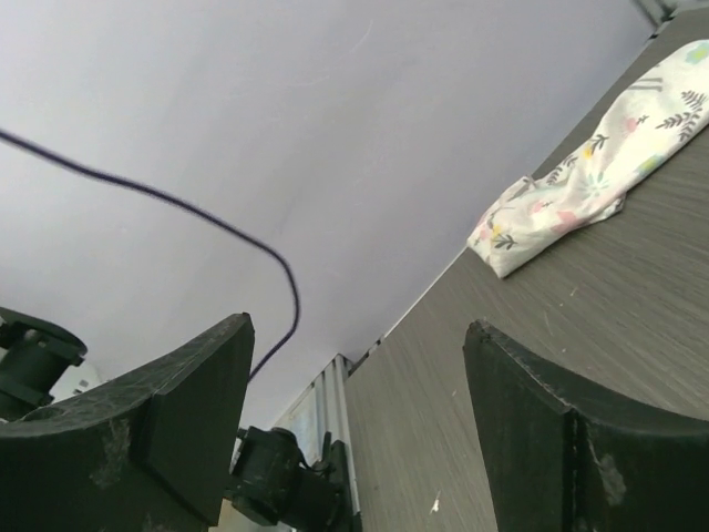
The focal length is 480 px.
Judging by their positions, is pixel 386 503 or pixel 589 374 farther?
pixel 386 503

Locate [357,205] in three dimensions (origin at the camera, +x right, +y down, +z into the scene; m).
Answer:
(0.005, -0.095, 0.759)

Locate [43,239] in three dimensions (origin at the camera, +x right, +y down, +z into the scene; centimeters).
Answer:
(-47.0, -3.9, 73.2)

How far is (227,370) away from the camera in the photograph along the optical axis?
12.5cm

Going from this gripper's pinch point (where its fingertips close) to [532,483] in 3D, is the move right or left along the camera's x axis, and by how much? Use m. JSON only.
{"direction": "right", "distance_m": 0.033}

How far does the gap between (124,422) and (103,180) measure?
28.85 inches

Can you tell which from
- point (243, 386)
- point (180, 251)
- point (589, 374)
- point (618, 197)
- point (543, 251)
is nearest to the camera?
point (243, 386)

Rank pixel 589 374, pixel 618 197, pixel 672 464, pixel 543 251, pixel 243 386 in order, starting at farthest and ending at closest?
pixel 543 251
pixel 618 197
pixel 589 374
pixel 243 386
pixel 672 464

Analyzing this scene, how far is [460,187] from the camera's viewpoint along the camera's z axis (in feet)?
2.50

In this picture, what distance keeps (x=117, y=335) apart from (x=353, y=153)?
1.607 ft

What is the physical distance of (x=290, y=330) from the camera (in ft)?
2.72

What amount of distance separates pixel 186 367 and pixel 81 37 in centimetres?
70.7

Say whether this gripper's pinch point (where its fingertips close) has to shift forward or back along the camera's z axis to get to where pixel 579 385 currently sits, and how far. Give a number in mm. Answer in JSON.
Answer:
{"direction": "back", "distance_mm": 59}

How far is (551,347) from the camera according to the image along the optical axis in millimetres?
446

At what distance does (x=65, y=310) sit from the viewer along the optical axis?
0.78 m

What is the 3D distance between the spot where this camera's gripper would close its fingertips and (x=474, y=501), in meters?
0.34

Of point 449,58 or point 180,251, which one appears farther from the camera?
point 180,251

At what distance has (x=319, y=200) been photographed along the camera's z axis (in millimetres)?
750

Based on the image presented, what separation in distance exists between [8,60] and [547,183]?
2.357 feet

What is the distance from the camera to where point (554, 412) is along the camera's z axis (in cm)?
7.9

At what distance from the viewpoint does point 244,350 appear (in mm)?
143

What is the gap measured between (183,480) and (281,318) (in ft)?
2.40

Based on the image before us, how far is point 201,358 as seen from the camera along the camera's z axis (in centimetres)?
10.8

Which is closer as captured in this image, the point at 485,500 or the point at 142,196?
the point at 485,500

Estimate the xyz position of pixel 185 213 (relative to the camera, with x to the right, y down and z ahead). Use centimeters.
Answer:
(-25.7, -8.0, 73.8)

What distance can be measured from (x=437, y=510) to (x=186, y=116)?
59.6 cm

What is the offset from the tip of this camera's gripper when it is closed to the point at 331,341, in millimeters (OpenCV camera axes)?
(-40, 114, 695)
